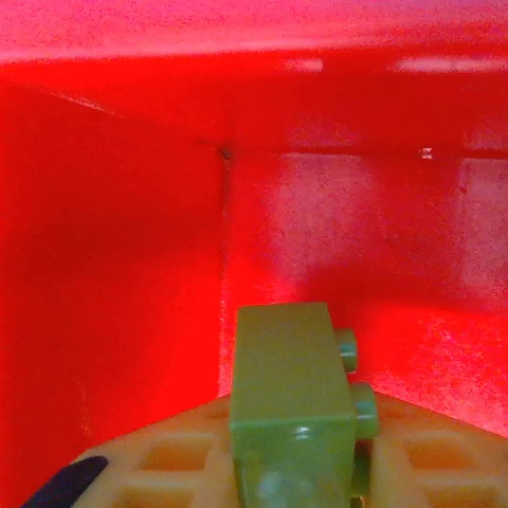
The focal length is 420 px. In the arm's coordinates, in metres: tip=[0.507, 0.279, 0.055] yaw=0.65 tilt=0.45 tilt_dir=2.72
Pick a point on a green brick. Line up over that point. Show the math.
Green brick: at (288, 402)
Spot straight below the gripper: (306, 412)
Gap right in the picture ≈ 0.003 m
Gap up in the picture ≈ 0.012 m
Picture right, in the arm's axes = (cos(yaw), sin(yaw)) = (cos(0.65), sin(0.65)) = (0.796, 0.605)
Picture up, in the arm's axes = (-sin(yaw), cos(yaw)) = (-0.605, 0.796)
Move = gap right * picture right + gap up * picture up = 0.003 * (0.796, 0.605) + 0.012 * (-0.605, 0.796) = (-0.005, 0.011) m
New position = tip + move = (0.507, 0.279) + (-0.005, 0.011) = (0.502, 0.290) m
Length of the move = sqrt((-0.005)^2 + 0.011^2) = 0.012 m
Lined up to begin with (within 0.02 m)? 0.012 < 0.02, so yes
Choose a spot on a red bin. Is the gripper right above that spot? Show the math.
Red bin: at (97, 265)
Spot straight below the gripper: (306, 412)
Gap right in the picture ≈ -0.035 m
Gap up in the picture ≈ 0.034 m
Picture right, in the arm's axes = (cos(yaw), sin(yaw)) = (cos(0.65), sin(0.65)) = (0.796, 0.605)
Picture up, in the arm's axes = (-sin(yaw), cos(yaw)) = (-0.605, 0.796)
Move = gap right * picture right + gap up * picture up = -0.035 * (0.796, 0.605) + 0.034 * (-0.605, 0.796) = (-0.048, 0.006) m
New position = tip + move = (0.507, 0.279) + (-0.048, 0.006) = (0.459, 0.285) m
Length of the move = sqrt((-0.048)^2 + 0.006^2) = 0.048 m
Lined up (within 0.02 m)? 0.048 >= 0.02, so no
